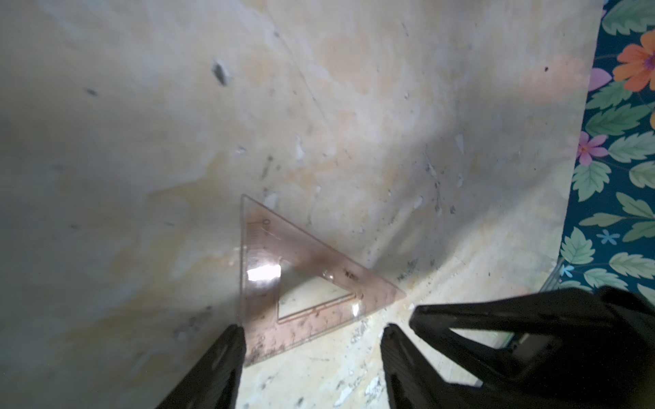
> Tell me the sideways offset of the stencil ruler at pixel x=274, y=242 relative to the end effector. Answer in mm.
left 19 mm
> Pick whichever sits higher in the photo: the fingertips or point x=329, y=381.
the fingertips
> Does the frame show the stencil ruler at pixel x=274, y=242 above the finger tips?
yes
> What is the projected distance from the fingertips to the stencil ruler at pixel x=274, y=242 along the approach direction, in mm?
around 22 mm
